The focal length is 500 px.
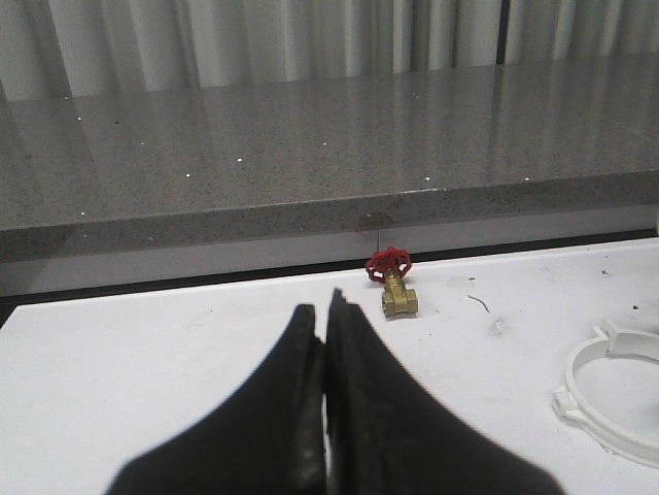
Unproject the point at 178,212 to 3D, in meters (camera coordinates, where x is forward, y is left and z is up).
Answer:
(0.558, 0.167, 0.013)

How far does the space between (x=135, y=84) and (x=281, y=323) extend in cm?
80.6

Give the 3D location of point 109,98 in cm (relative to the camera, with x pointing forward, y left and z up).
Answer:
(107.9, 46.8, 26.7)

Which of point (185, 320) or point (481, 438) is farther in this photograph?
point (185, 320)

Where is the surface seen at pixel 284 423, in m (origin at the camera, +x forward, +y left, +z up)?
(0.072, 0.006, -0.028)

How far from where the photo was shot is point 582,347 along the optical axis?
0.447m

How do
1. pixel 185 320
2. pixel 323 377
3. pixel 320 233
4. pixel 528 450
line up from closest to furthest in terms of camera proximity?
pixel 323 377, pixel 528 450, pixel 185 320, pixel 320 233

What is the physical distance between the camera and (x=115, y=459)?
1.286ft

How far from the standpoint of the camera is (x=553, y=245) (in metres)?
0.629

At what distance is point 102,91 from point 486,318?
962mm

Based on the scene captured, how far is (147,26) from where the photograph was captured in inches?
40.62

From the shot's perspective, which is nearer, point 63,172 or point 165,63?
point 63,172

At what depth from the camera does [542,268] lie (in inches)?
23.26

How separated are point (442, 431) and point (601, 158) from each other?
2.133ft

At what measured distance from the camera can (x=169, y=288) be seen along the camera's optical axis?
0.595m

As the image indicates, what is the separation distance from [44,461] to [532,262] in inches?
20.68

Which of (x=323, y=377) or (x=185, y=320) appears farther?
(x=185, y=320)

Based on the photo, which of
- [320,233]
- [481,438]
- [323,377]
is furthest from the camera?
[320,233]

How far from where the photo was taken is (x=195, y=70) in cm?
110.8

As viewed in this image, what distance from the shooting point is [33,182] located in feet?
2.185

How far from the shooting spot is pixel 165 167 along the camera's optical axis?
27.01 inches

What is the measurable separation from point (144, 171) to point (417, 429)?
2.197 ft

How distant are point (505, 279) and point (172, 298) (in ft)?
1.242
